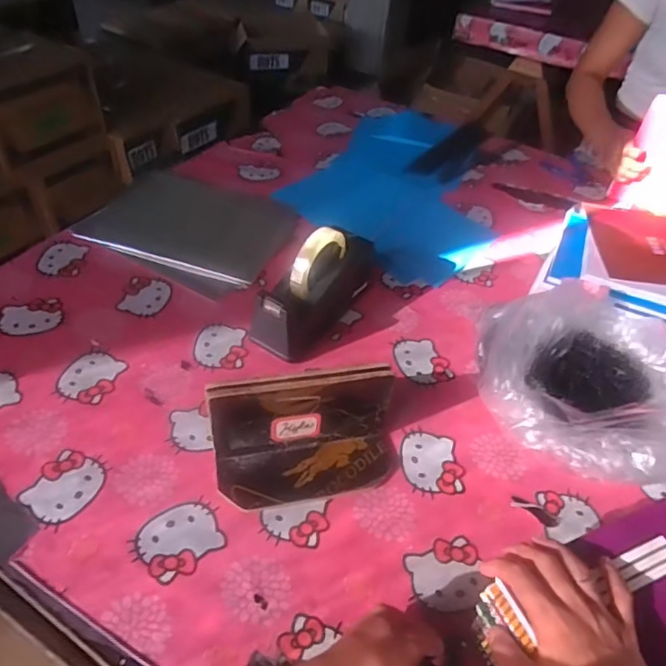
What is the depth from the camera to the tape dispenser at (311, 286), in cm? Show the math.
Opposite edges: (358, 237), (266, 350)
True size across the view ≈ 20.0 cm
Apparent size = √((358 − 266)² + (350 − 237)²) = 146 px
Focal length ≈ 540 px
Distance = focal length × true size ÷ apparent size = 540 × 20.0 ÷ 146 = 74.0 cm
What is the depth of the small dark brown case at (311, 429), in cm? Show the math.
Opposite edges: (213, 450), (385, 427)
True size across the view ≈ 18.5 cm
Apparent size = √((385 − 213)² + (450 − 427)²) = 174 px
Distance = focal length × true size ÷ apparent size = 540 × 18.5 ÷ 174 = 57.4 cm
